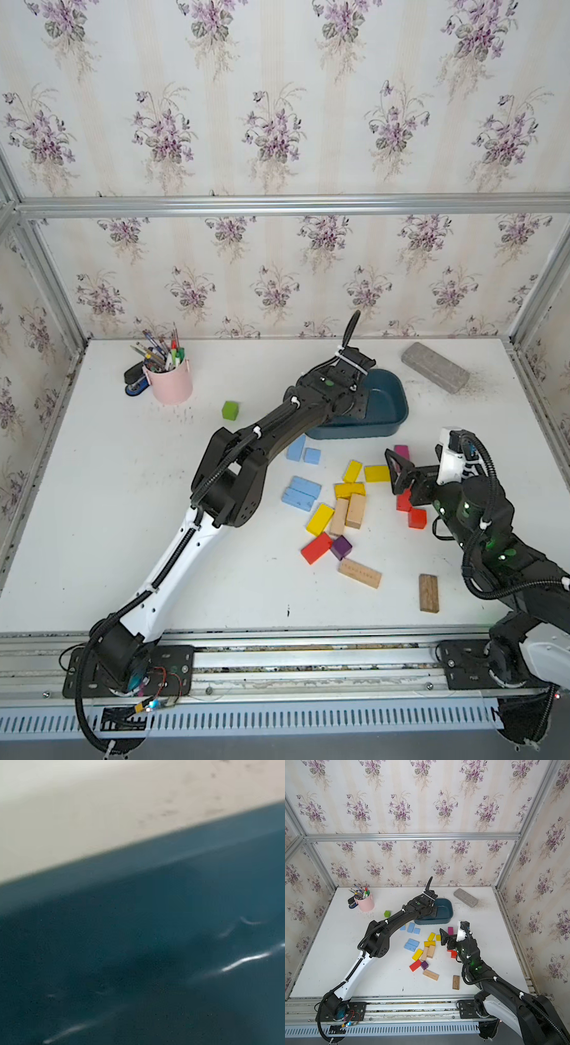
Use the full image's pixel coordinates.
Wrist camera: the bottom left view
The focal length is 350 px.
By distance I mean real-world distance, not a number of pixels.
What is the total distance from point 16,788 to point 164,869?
10.6 cm

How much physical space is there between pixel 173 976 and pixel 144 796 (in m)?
0.069

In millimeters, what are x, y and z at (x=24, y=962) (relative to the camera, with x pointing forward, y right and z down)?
(87, -24, 13)

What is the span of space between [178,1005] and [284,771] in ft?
0.330

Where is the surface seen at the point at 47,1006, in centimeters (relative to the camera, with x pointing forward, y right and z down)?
(11.5, -2.6, 2.9)

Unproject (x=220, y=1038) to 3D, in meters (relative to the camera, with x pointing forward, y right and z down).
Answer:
(0.113, 0.025, 0.043)

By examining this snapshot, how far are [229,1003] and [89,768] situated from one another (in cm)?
10.0

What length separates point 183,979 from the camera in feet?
0.390

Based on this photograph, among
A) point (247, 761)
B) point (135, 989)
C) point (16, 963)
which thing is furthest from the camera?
point (247, 761)

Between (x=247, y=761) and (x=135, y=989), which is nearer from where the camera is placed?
(x=135, y=989)

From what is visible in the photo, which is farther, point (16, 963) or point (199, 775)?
point (199, 775)

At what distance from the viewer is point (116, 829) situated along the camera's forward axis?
14.7 cm

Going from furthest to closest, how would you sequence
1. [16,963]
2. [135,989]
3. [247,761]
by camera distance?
[247,761], [135,989], [16,963]

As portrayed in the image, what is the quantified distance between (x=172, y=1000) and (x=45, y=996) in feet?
0.121

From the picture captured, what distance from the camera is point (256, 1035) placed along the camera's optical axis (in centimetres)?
11.1

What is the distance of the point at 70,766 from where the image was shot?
0.158 meters

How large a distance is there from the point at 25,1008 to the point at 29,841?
6.2cm

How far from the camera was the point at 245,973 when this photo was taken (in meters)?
0.117

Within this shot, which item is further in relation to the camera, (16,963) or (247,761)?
(247,761)

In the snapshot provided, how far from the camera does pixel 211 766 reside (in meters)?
0.149

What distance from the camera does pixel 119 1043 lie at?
0.118m

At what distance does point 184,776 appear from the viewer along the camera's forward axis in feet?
0.491

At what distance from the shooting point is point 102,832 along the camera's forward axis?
147mm
